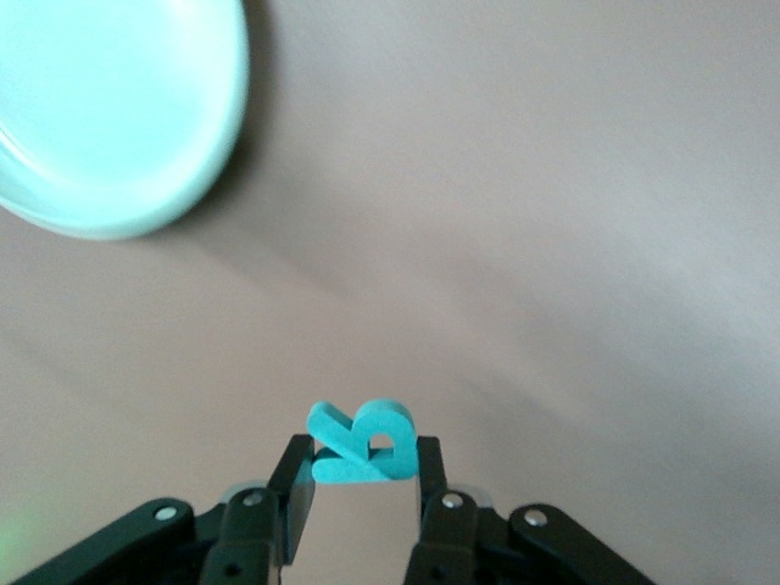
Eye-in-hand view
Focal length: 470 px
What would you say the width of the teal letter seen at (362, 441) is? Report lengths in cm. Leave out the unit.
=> 3.1
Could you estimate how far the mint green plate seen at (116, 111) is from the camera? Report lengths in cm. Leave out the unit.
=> 26.0
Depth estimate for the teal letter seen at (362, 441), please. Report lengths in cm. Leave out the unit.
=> 14.8
